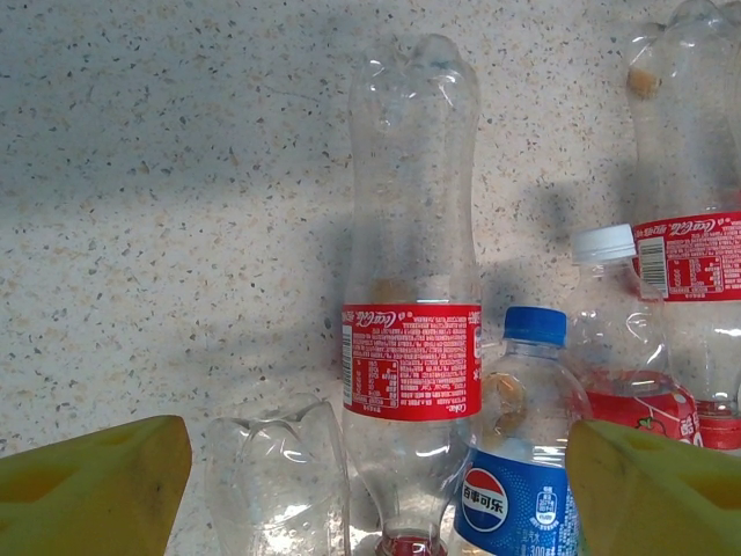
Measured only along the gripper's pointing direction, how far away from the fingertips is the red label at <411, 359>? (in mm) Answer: 74 mm.
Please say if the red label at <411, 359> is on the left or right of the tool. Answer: Right.
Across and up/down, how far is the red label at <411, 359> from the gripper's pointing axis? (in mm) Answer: Right: 13 mm; down: 35 mm.
